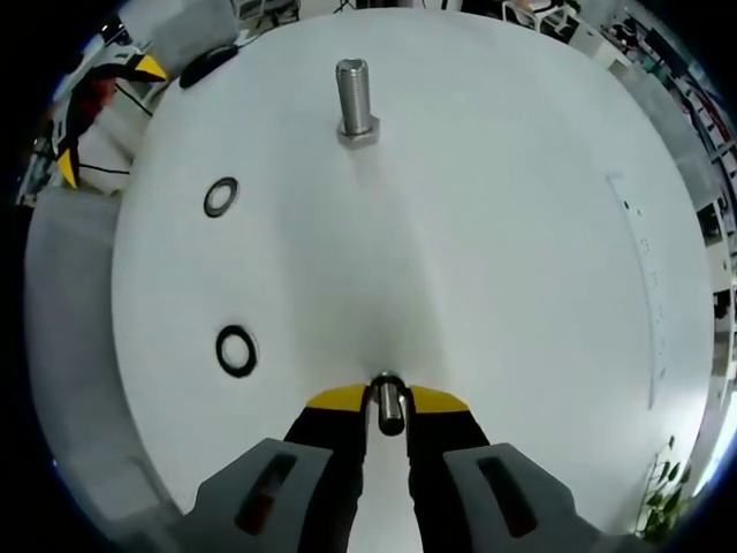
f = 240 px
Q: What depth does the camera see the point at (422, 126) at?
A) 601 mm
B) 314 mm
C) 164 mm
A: C) 164 mm
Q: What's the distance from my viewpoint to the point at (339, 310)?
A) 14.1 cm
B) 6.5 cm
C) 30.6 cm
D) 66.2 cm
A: A) 14.1 cm
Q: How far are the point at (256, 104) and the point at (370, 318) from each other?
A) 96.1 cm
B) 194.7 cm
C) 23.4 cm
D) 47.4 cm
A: C) 23.4 cm
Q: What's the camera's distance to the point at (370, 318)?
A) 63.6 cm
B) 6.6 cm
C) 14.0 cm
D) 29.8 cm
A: C) 14.0 cm
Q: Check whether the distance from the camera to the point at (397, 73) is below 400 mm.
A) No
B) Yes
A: B) Yes
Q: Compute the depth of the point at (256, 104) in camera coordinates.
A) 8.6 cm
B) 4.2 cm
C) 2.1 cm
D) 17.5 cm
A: D) 17.5 cm
